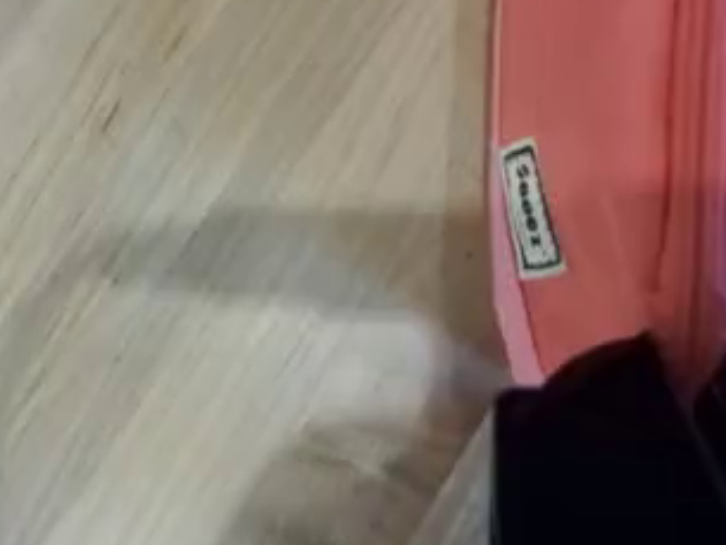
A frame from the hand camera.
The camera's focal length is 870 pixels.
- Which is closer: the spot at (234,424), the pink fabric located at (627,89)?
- The pink fabric located at (627,89) is nearer.
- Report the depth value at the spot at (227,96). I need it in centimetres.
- Roughly 27.6cm.
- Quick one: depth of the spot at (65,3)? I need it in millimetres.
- It's roughly 280mm from the lens.
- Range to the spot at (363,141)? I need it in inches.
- 10.8in, roughly.
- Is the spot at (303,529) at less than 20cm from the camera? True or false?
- false
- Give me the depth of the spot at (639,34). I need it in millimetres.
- The spot at (639,34) sits about 182mm away.
